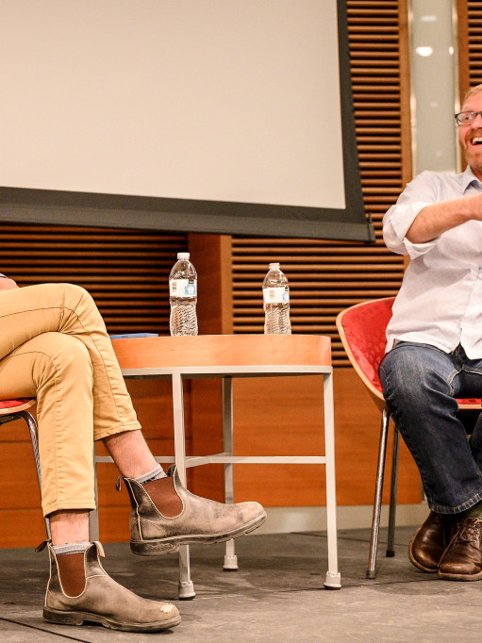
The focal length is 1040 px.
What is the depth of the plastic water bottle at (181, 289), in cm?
320.9
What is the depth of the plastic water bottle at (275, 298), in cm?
315.4
